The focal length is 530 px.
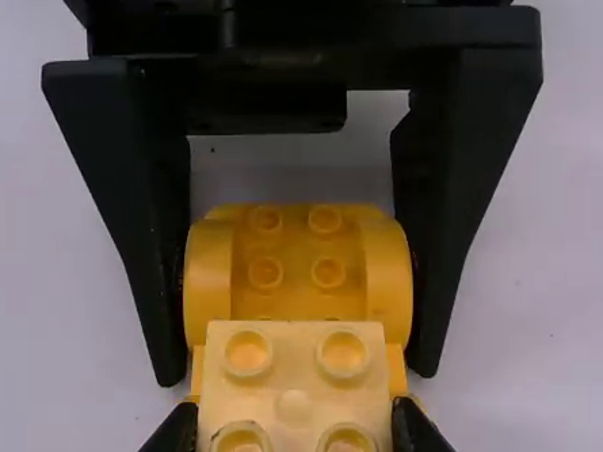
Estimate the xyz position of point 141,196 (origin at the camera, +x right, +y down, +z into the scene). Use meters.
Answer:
(-0.035, -0.006, 0.116)

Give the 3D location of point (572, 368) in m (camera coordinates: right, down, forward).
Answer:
(0.076, 0.040, 0.149)

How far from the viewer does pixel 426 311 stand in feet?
0.429

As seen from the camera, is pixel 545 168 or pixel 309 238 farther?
pixel 545 168

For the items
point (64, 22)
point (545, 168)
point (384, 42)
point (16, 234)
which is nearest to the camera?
point (384, 42)

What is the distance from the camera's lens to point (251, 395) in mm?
90

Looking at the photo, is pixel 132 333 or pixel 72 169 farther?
pixel 72 169

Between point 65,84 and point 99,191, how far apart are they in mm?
23

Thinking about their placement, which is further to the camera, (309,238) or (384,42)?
(309,238)

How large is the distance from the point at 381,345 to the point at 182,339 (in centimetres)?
6.0

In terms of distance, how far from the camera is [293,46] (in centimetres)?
10.9

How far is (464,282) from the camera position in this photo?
16.3cm

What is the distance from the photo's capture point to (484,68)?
0.107m

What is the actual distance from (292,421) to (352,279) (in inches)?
1.94

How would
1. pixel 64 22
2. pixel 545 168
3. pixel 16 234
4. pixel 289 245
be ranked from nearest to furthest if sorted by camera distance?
1. pixel 289 245
2. pixel 16 234
3. pixel 545 168
4. pixel 64 22

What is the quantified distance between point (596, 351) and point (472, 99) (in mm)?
90

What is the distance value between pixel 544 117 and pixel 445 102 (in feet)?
0.347

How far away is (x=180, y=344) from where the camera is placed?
134mm

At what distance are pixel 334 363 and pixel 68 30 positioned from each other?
19.1cm

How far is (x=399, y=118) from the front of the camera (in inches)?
7.77

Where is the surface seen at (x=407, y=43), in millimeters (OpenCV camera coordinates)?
(21, -37, 108)

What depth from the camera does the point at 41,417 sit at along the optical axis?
13.7cm

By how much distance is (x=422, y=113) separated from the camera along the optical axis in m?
0.134
